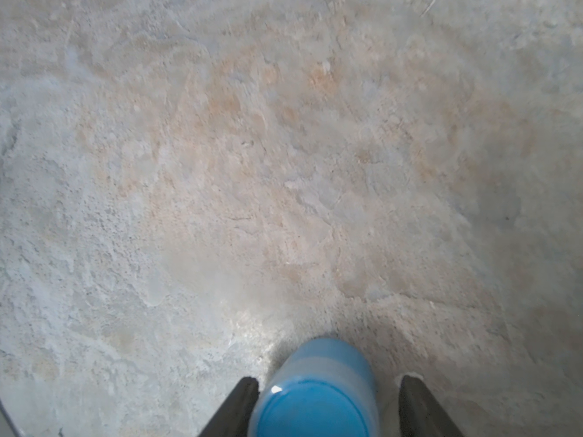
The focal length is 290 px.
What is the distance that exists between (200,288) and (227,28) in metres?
0.104

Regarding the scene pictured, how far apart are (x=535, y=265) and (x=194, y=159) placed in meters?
0.135

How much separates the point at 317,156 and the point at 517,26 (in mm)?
88

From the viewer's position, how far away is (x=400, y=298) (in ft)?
0.332

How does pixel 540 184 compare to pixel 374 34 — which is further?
pixel 374 34

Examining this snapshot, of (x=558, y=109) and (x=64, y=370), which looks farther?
(x=64, y=370)

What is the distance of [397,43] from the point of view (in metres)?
0.112

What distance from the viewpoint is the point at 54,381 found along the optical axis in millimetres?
136

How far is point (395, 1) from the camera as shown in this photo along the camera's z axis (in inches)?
4.47

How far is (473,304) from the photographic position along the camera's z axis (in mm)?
94

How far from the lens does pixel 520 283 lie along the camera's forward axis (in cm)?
9.1

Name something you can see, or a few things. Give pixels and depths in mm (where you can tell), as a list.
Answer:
- bench (331, 148): 115 mm
- blue paint can (314, 417)

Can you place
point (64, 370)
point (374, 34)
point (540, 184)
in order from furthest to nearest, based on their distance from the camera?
point (64, 370), point (374, 34), point (540, 184)

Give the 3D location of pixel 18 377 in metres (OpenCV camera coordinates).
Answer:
(-0.113, 0.063, 0.141)

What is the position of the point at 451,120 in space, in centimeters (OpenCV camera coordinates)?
(6.0, -3.4, 10.3)

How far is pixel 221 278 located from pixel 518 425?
0.374 ft

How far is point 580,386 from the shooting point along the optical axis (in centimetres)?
8.3

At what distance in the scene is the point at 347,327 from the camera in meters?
0.105
